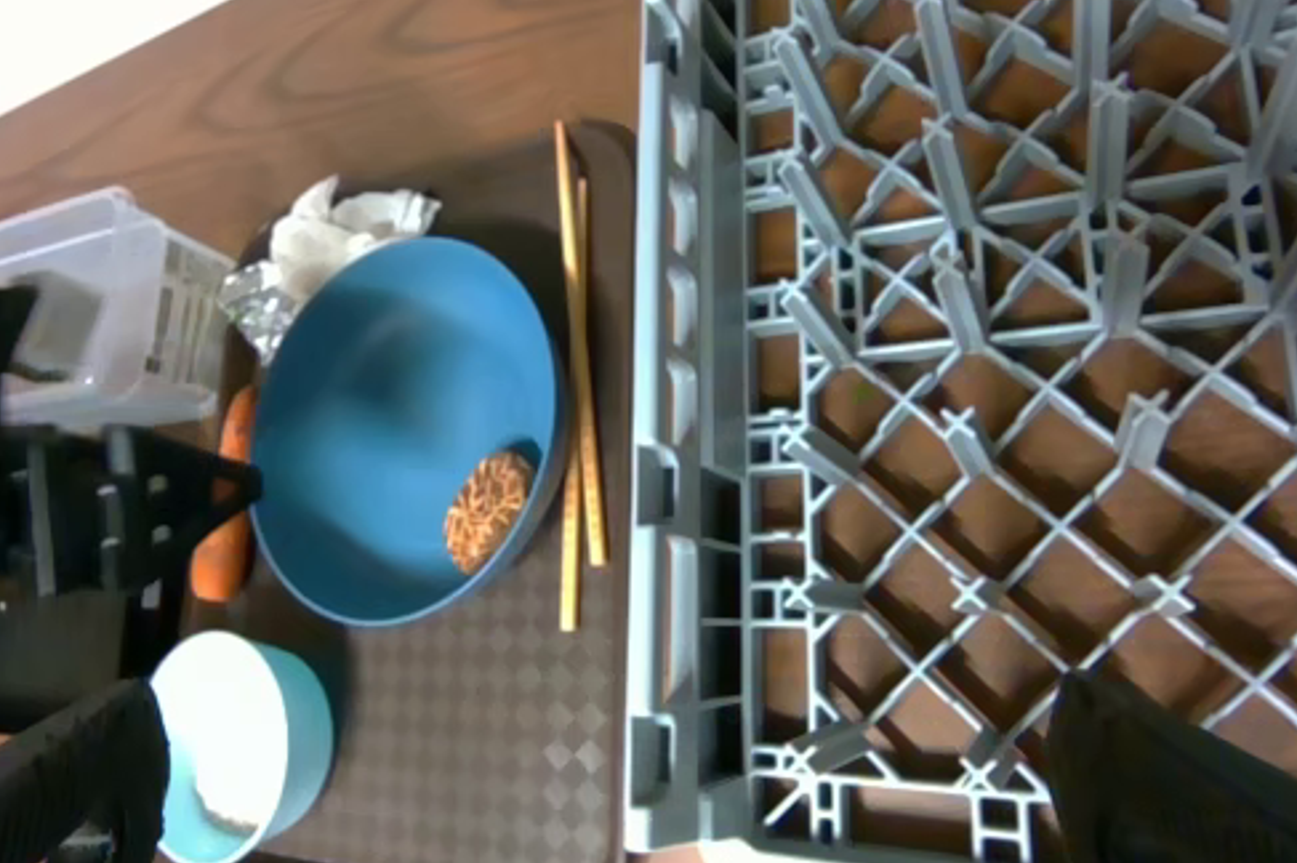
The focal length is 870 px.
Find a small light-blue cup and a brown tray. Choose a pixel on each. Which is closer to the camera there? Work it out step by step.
Small light-blue cup: pixel (217, 664), depth ≈ 48.1 cm
Brown tray: pixel (467, 819), depth ≈ 42.7 cm
Comparison: 42.7 < 48.1
Closer to the camera: brown tray
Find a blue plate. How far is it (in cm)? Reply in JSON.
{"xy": [414, 384], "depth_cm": 49.8}
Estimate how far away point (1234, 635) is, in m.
0.295
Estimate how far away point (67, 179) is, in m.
0.741
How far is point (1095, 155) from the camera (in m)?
0.305
